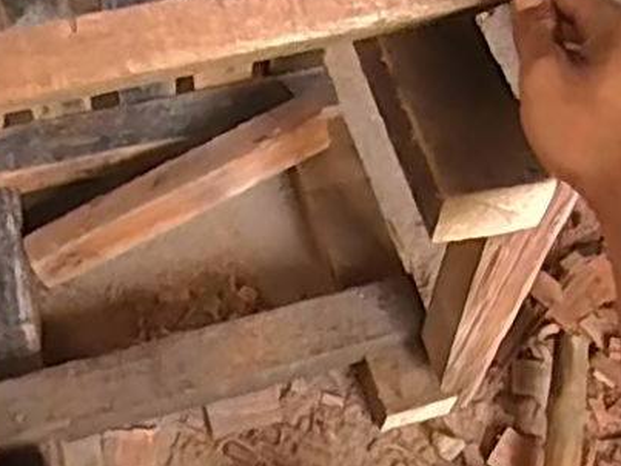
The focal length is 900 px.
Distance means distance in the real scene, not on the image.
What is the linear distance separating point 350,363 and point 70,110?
1.155 ft

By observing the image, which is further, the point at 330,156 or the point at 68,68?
the point at 330,156

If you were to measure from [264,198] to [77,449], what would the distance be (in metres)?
0.285

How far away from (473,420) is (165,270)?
309mm

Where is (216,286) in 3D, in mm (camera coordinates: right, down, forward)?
(-86, 49, 828)

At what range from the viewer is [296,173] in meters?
0.855

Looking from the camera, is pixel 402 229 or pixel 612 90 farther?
pixel 402 229

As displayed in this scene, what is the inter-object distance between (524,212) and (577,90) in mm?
106

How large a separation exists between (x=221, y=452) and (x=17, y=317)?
208mm

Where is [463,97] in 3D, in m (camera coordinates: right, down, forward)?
(0.081, -0.072, 0.476)

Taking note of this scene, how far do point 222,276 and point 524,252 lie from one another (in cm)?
37.2

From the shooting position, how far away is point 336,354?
2.455ft

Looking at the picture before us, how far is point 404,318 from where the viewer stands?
2.459ft

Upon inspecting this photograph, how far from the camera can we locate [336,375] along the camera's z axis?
79.1 cm

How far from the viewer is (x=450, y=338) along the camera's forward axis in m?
0.651

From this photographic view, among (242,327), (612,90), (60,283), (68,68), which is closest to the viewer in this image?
(612,90)

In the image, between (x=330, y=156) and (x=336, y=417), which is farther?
(x=330, y=156)

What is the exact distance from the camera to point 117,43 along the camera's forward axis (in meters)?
0.417

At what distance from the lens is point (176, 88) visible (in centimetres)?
86.4

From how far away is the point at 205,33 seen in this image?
42.4 cm

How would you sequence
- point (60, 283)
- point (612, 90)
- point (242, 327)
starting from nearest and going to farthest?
point (612, 90), point (242, 327), point (60, 283)

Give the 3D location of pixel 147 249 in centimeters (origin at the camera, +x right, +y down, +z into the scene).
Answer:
(-15.4, 1.5, 84.8)

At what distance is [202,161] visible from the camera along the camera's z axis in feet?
2.640
